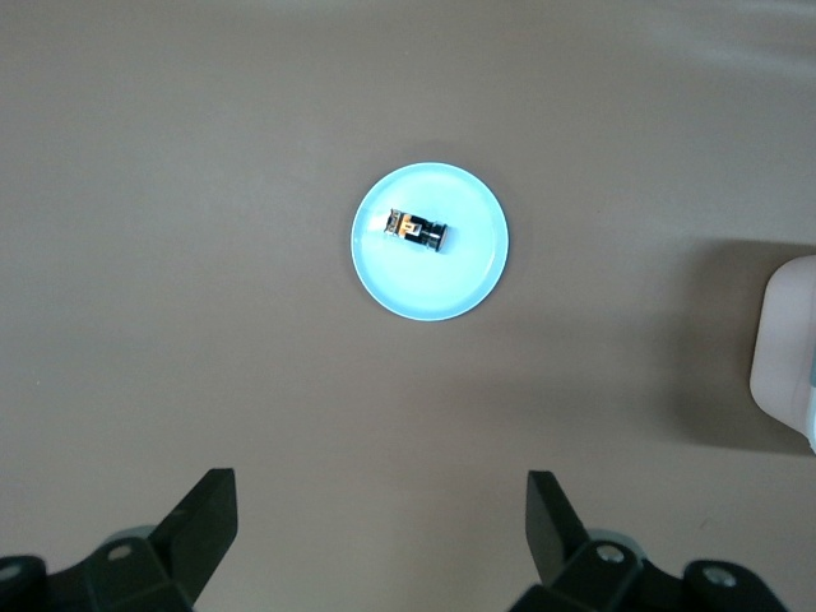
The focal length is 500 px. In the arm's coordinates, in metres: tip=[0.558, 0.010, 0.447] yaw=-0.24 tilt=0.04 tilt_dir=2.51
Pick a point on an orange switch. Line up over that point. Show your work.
Orange switch: pixel (417, 231)
Going straight down, the gripper lands at: (416, 334)
Gap right in the image ~ 0.005 m
Gap up in the image ~ 0.123 m
Image right, in the arm's axes = (cos(yaw), sin(yaw)) = (cos(-0.24), sin(-0.24)) = (0.971, -0.238)
Image up, in the arm's axes = (-sin(yaw), cos(yaw)) = (0.238, 0.971)
Move = gap right * image right + gap up * image up = 0.005 * (0.971, -0.238) + 0.123 * (0.238, 0.971) = (0.034, 0.118) m
Goal = tip + move = (0.558, 0.010) + (0.034, 0.118) = (0.592, 0.128) m
Length of the move = sqrt(0.034**2 + 0.118**2) = 0.123 m
Lined up already (within 0.02 m)? 0.123 >= 0.02, so no
